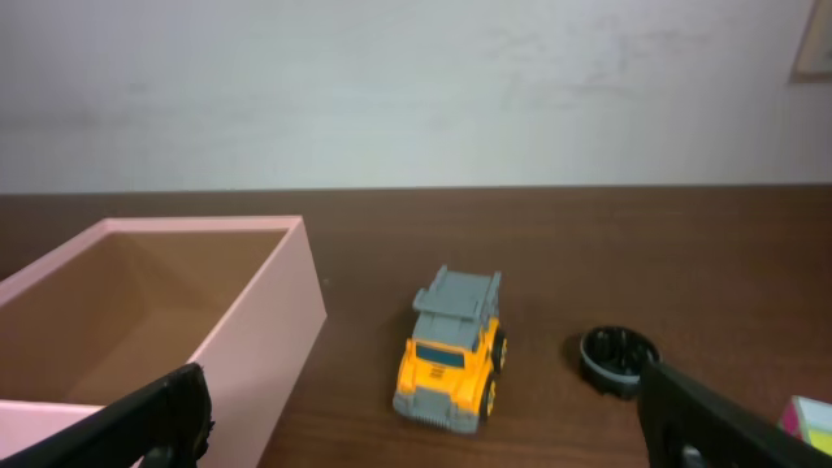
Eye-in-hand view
1. How far left or right of the fingertips is the yellow toy truck? Answer in cm. Roughly is fine.
3 cm right
2. How far is the yellow toy truck in front of your fingers, counting only the gripper's forward direction? Answer in cm. Roughly is fine.
14 cm
